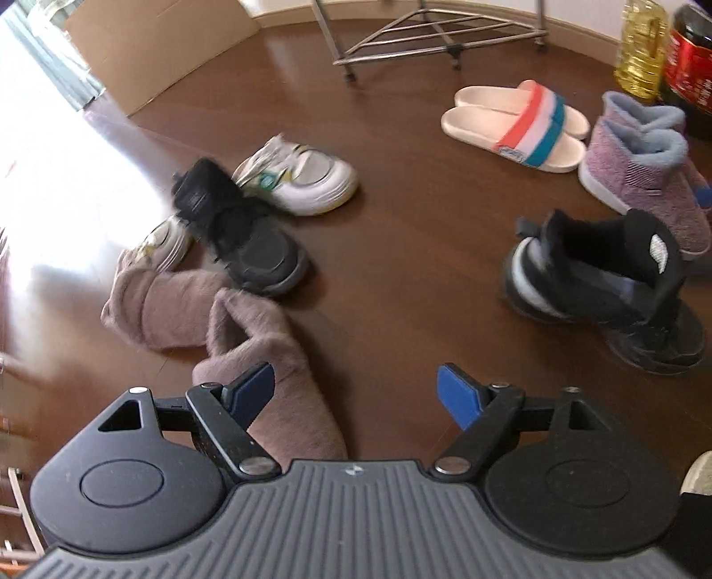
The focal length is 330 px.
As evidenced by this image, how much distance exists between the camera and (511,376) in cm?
33.3

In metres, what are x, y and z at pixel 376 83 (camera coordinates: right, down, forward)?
(0.039, -0.440, 0.613)

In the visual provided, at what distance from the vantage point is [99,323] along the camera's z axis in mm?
591

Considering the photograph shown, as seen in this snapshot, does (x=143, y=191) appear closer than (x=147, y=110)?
Yes

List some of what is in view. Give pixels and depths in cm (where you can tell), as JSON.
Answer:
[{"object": "cardboard box", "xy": [155, 48], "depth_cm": 96.8}, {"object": "metal rack", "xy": [454, 50], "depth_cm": 52.1}, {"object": "striped slides", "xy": [516, 124], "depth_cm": 40.6}, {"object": "taupe fleece slipper", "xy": [285, 392], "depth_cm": 32.1}, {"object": "floor", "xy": [400, 249], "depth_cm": 43.5}, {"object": "red label", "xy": [689, 58]}]

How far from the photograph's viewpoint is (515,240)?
15.42 inches

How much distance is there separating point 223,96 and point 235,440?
104.0 centimetres

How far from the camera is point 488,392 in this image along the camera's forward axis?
0.099 meters

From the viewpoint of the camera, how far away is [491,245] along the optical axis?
400 millimetres

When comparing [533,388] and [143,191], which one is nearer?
[533,388]

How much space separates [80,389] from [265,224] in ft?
1.984

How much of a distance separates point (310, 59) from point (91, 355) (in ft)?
3.064

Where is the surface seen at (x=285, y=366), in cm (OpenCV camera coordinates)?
(-7.1, 7.4, 31.9)

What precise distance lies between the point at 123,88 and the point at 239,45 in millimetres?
600

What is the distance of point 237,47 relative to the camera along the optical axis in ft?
3.390

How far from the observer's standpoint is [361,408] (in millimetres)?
368

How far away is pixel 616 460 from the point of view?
50 millimetres

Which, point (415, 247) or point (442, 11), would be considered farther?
point (442, 11)
